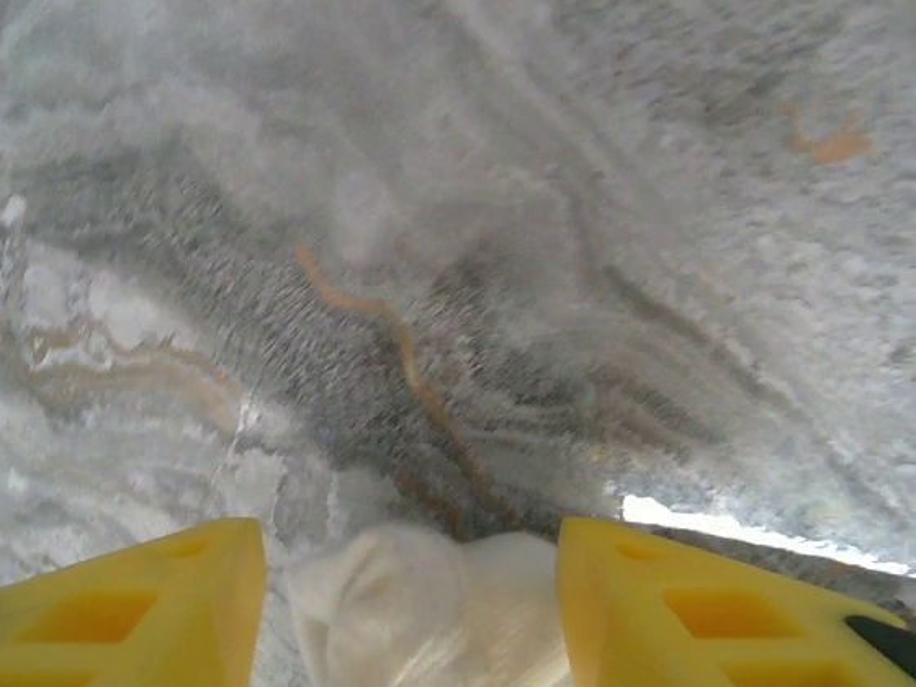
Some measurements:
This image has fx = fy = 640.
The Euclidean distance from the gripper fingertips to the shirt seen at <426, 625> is 1.9 cm.
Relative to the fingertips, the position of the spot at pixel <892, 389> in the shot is higher.
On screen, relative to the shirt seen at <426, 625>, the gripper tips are higher.
